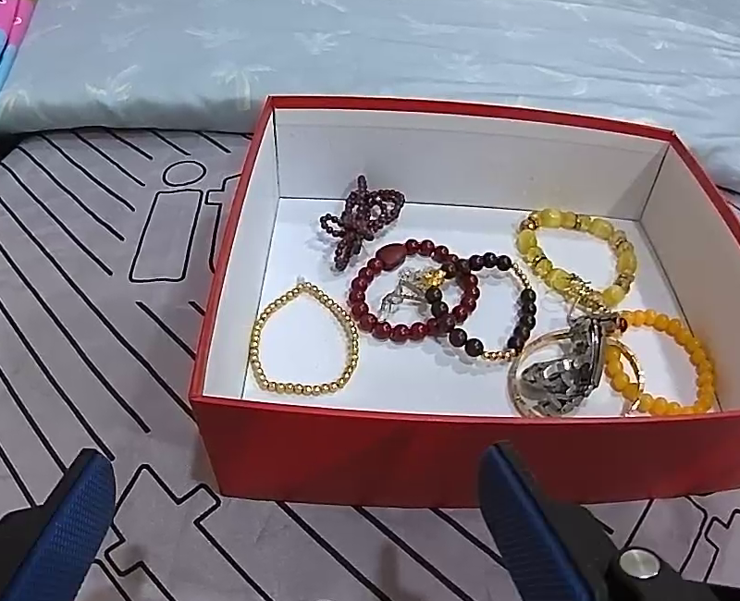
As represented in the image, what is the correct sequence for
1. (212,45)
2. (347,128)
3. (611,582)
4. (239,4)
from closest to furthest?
(611,582) → (347,128) → (212,45) → (239,4)

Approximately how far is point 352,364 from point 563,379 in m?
0.09

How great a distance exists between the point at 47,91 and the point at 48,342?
0.685 ft

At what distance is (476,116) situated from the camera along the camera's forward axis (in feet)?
0.92

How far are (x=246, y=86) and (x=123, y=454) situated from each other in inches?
9.43

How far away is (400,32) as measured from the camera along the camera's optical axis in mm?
413

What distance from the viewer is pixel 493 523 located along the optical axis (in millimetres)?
107

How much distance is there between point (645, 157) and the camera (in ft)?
0.96

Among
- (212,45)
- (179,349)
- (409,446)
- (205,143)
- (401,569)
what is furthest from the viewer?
(212,45)

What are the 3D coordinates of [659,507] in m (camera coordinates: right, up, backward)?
(0.121, -0.083, -0.200)

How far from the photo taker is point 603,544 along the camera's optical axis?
0.267 feet

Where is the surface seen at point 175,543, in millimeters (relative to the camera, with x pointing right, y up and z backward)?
(-67, -87, -180)

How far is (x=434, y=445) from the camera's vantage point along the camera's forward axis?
159mm

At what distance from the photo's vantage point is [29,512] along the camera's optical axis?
79 millimetres

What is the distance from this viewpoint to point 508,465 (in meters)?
0.11

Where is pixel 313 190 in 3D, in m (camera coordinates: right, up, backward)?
(-0.031, 0.061, -0.310)

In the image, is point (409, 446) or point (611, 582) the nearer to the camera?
point (611, 582)

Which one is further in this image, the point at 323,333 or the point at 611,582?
the point at 323,333

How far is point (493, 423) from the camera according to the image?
14.9cm

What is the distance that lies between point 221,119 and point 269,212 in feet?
0.34

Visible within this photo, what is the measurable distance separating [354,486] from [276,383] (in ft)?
0.21

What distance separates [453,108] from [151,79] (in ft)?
0.67
